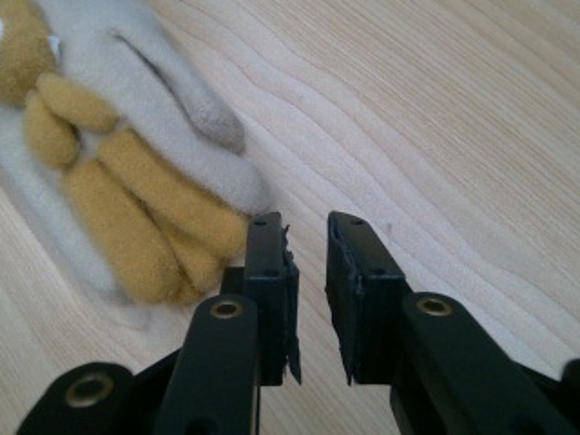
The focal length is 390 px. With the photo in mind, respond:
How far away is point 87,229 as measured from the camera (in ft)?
0.47

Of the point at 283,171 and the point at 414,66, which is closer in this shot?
the point at 283,171

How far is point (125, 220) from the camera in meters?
0.14

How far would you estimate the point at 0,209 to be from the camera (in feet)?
0.54

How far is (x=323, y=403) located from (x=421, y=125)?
131mm

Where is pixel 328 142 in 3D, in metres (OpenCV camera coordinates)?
(0.018, -0.035, 0.185)

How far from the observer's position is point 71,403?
5.3 cm

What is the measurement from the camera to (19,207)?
16.7 centimetres

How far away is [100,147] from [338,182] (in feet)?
0.33

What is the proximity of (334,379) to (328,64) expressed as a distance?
147 millimetres

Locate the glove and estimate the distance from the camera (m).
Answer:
(113, 136), 0.144 m

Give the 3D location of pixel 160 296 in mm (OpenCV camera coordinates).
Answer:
(-47, 29, 141)

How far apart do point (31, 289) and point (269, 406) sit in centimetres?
10.7

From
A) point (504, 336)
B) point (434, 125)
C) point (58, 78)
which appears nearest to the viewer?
point (58, 78)

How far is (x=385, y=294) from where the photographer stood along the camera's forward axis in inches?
3.02

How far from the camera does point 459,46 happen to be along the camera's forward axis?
0.678 ft

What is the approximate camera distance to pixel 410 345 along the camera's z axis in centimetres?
6.8

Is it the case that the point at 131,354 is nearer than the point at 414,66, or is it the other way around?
the point at 131,354
